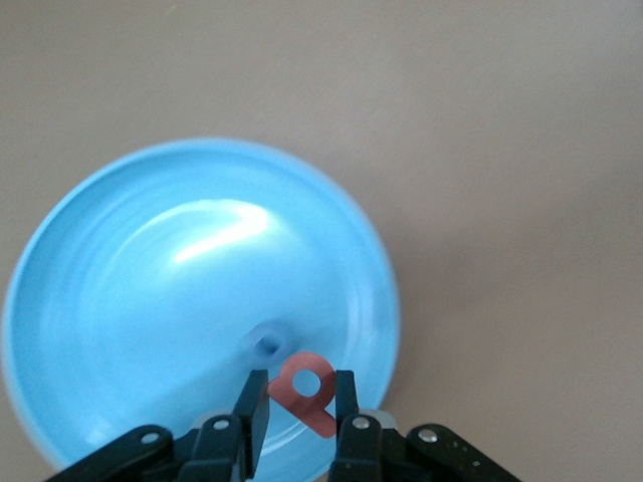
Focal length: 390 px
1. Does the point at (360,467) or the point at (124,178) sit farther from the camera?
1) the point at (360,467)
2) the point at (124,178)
2) the point at (124,178)
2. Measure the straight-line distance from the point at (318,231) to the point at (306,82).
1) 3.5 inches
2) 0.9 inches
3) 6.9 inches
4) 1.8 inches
1) 3.5 inches
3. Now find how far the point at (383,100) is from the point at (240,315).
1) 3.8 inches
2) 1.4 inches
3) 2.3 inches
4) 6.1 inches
4) 6.1 inches
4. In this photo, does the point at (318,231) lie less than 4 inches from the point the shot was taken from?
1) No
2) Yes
1) No
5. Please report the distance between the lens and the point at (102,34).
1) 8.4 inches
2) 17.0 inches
1) 8.4 inches
